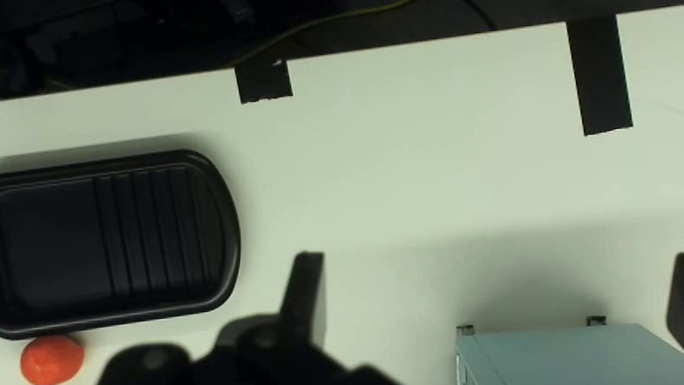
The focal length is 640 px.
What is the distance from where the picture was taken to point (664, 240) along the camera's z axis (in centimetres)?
63.3

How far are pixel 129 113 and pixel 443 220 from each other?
321 millimetres

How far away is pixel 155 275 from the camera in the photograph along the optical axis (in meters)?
0.627

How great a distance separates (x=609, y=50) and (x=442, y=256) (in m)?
0.260

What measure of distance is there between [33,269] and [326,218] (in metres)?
0.285

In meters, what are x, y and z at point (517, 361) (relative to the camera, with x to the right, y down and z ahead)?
(0.148, 0.143, 0.533)

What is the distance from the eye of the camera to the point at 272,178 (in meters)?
0.625

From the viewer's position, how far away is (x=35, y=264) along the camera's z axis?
2.061 feet

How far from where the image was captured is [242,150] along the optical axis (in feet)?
2.042

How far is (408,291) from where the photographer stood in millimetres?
635

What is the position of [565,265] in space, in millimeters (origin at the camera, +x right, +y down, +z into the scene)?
(225, 73, 634)

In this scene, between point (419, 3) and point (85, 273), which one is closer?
point (85, 273)

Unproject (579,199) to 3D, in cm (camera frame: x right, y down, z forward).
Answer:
(23.8, 0.7, 62.8)

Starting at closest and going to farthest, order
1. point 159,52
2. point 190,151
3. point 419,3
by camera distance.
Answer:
point 190,151 → point 159,52 → point 419,3

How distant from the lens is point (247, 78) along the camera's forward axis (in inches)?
24.32

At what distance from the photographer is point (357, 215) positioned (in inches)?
24.72

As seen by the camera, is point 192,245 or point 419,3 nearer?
point 192,245

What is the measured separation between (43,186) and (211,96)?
180mm

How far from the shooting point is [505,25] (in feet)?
4.465

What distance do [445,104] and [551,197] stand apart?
0.141 meters

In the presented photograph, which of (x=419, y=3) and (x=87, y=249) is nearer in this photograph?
(x=87, y=249)

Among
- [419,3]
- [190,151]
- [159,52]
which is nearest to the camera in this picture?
[190,151]

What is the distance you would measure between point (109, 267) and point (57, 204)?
0.077 metres
